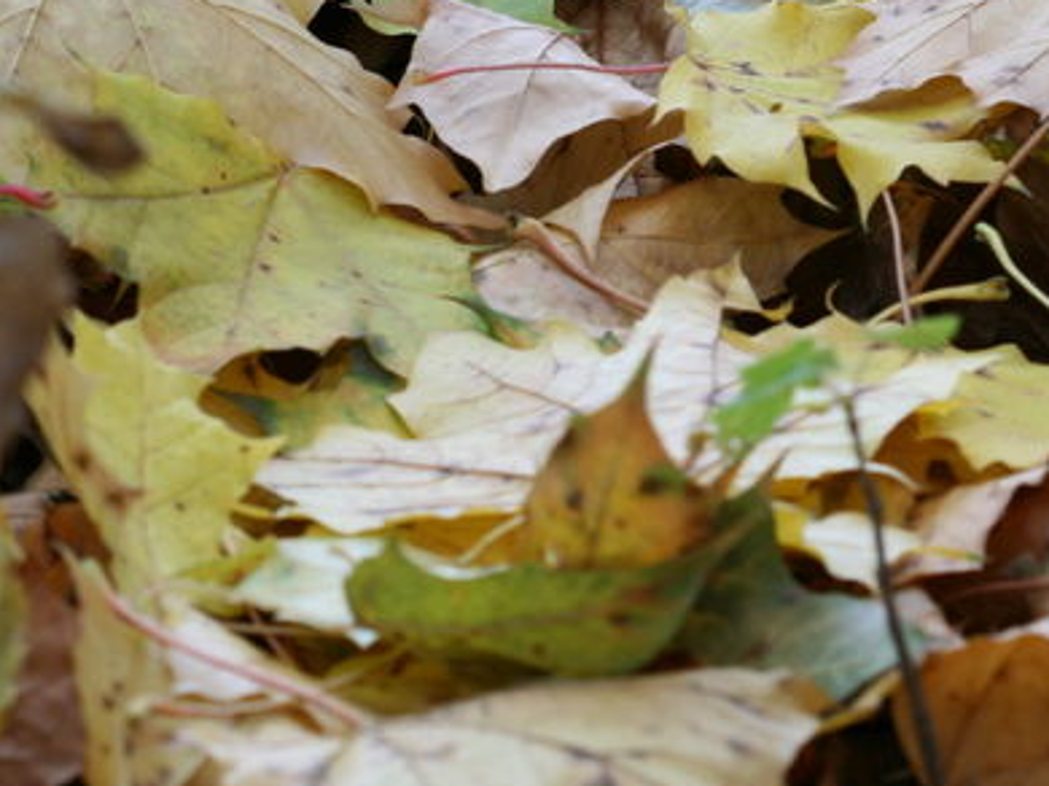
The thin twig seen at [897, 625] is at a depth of 29.1in.
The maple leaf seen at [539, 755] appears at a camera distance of 28.6in.
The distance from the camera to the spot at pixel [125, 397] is 30.8in.
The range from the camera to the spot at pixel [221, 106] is 34.7in.
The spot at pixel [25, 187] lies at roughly 33.1in from the camera.
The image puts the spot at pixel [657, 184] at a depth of 36.0in.
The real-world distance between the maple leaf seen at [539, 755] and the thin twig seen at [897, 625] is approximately 3.0in.
